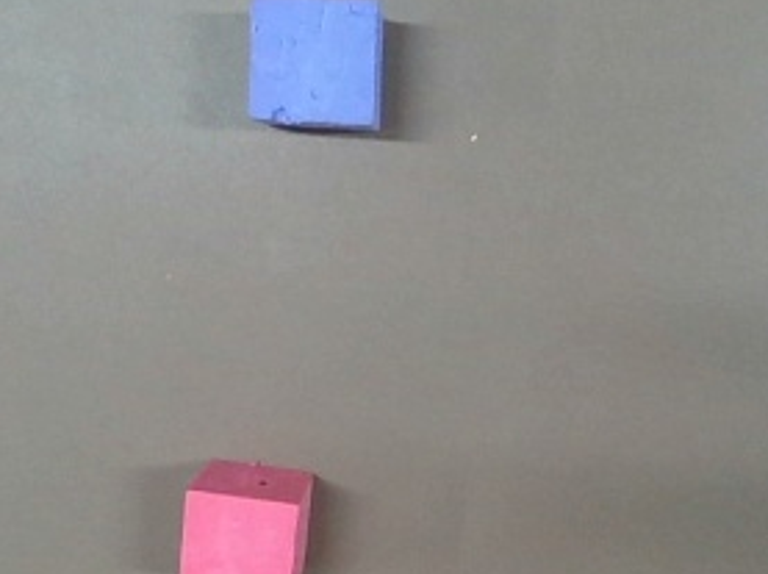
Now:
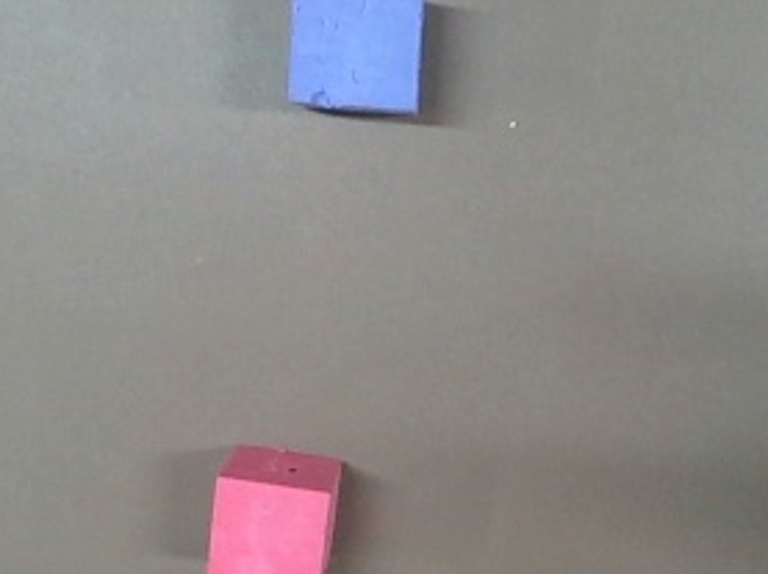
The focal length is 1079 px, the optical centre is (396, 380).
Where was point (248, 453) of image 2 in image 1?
[219, 467]
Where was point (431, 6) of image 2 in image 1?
[389, 24]
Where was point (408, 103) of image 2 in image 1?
[367, 119]
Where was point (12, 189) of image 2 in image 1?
out of view
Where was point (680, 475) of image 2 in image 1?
[648, 482]
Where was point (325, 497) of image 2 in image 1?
[296, 510]
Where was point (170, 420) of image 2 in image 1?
[143, 435]
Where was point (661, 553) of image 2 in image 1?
[631, 559]
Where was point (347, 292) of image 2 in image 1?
[315, 306]
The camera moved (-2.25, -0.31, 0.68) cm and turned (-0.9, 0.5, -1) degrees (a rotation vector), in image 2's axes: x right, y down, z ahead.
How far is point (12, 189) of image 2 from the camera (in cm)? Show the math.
In image 1: out of view, so can't triangulate
Depth by eye ~ 58.3 cm
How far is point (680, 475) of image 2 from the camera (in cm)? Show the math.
In image 1: (648, 482)
Lens distortion: small
Corrected for the turn = (648, 482) rotated by (0.9, -0.5, 1) degrees = (636, 469)
Shift in x = 636 - 680 = -44 px
Pixels from centre = 636 - 396 = 240 px
Depth = (focal length * move right - pixels from centre * move ahead) / shift = (1079 * (-2.25) - 240 * 0.68) / (-44) = (-2427.75 - 163.2) / (-44) = -2590.95 / (-44) = 58.9 cm
